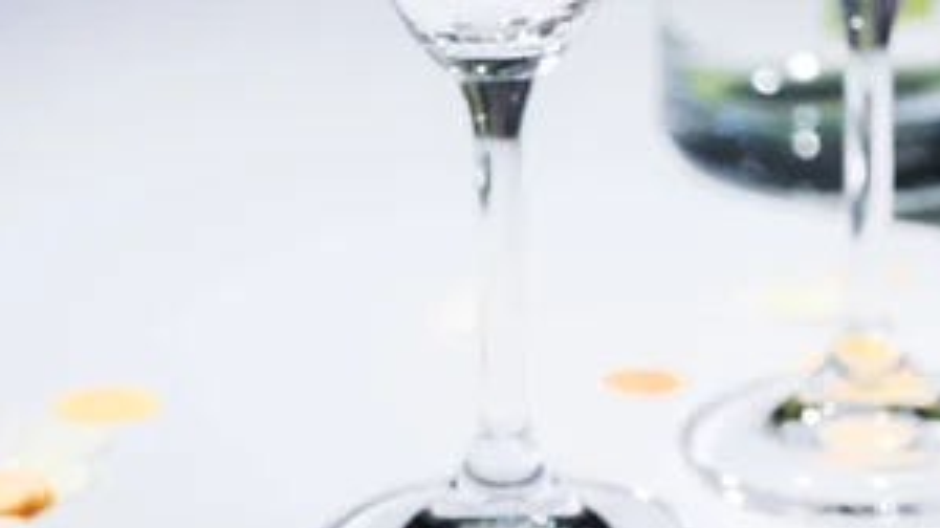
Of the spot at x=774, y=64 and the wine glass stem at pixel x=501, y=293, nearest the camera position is the wine glass stem at pixel x=501, y=293.
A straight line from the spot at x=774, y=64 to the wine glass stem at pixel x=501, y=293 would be 23.9 centimetres long.
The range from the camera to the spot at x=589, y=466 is 89.3 centimetres.
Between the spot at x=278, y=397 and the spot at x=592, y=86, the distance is 20.7 centimetres.
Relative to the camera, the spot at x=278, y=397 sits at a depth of 91.7 centimetres.
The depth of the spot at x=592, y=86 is 110.0 centimetres.
